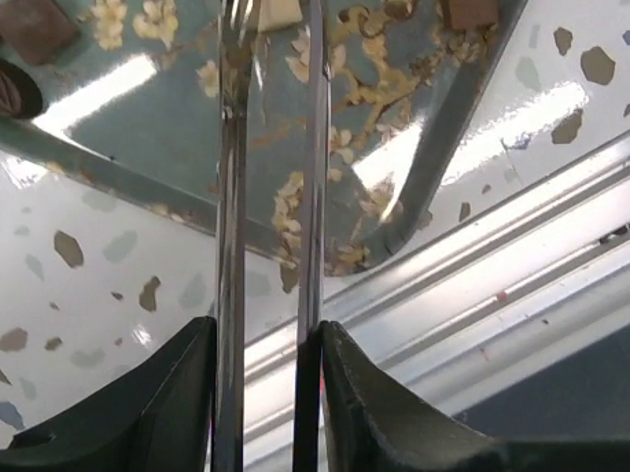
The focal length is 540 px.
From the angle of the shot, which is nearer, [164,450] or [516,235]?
[164,450]

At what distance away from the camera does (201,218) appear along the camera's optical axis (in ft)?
0.82

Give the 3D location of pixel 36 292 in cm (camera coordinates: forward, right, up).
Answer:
(27.2, -14.5, -3.0)

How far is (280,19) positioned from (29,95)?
0.394 ft

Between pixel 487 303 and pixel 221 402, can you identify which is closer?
pixel 221 402

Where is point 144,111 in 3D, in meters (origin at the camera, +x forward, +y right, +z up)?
(0.251, -0.081, 0.059)

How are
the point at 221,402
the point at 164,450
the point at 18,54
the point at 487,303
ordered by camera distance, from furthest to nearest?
the point at 487,303, the point at 18,54, the point at 221,402, the point at 164,450

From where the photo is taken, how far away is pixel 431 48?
0.25 m

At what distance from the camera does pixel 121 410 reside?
83mm

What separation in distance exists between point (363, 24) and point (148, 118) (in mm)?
109

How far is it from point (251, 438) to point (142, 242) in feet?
0.40

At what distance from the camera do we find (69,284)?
0.27m

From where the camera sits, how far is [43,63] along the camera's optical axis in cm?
23.4

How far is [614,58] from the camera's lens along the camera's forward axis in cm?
25.6

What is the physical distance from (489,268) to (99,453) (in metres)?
0.24

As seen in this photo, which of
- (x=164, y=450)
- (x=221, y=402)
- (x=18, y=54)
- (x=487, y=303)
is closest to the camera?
(x=164, y=450)

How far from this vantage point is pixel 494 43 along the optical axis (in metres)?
0.24

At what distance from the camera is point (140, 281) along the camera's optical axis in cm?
27.2

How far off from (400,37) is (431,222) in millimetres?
89

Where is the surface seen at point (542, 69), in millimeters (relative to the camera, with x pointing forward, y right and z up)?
(256, 107, 79)

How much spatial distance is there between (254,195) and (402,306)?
9.4cm

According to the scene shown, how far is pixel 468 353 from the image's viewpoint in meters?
0.28

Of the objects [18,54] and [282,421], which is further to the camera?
[282,421]
